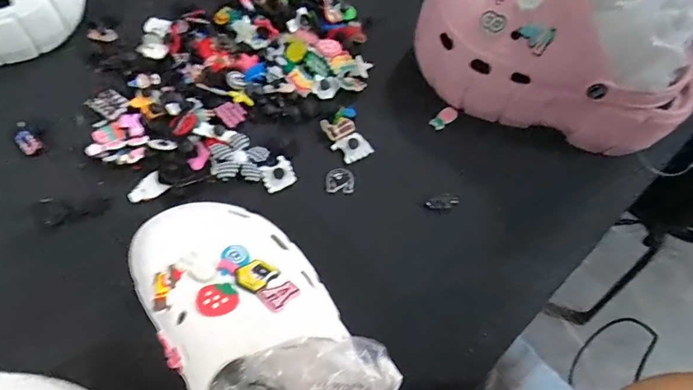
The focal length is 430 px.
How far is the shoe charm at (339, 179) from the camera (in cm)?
40.1
